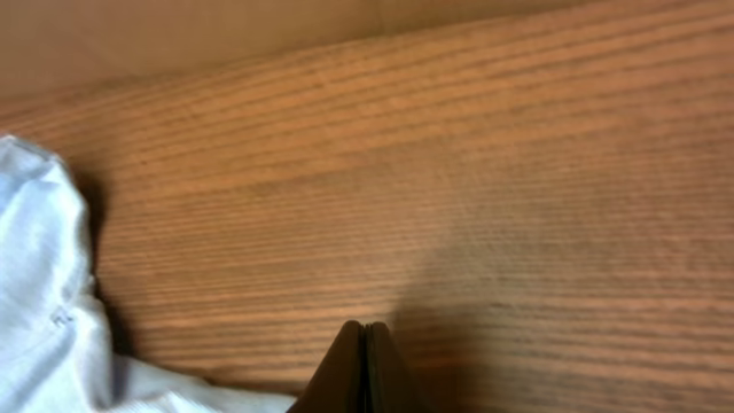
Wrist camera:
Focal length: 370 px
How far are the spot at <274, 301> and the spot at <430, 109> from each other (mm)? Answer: 106 mm
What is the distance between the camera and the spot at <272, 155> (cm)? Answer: 17.5 cm
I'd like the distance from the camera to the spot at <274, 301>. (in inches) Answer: 5.9 in
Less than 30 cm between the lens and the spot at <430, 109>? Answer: yes
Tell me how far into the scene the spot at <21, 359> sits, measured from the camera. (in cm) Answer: 16.0 cm
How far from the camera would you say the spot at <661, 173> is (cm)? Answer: 13.7 cm
